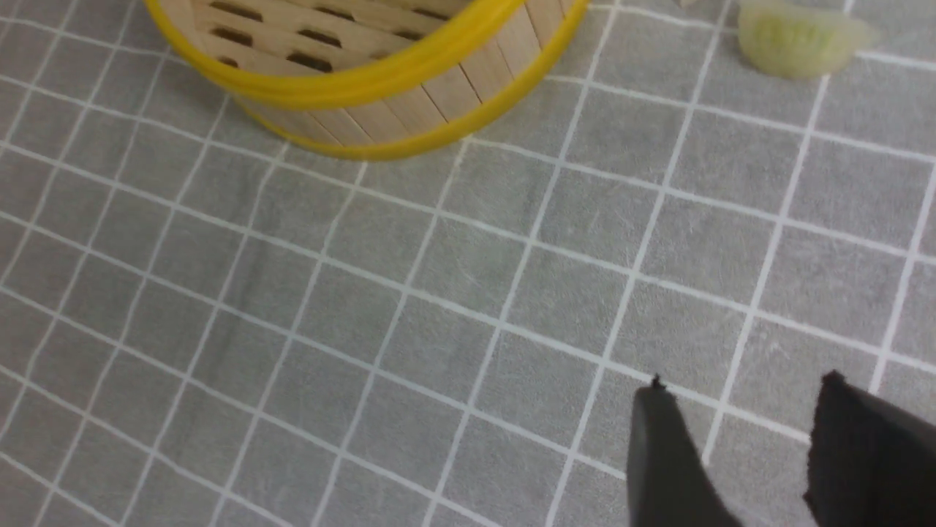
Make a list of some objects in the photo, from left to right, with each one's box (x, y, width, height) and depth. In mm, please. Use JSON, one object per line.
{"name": "yellow wooden basket", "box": [146, 0, 442, 160], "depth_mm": 272}
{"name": "translucent yellow object", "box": [739, 0, 138, 79], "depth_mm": 273}

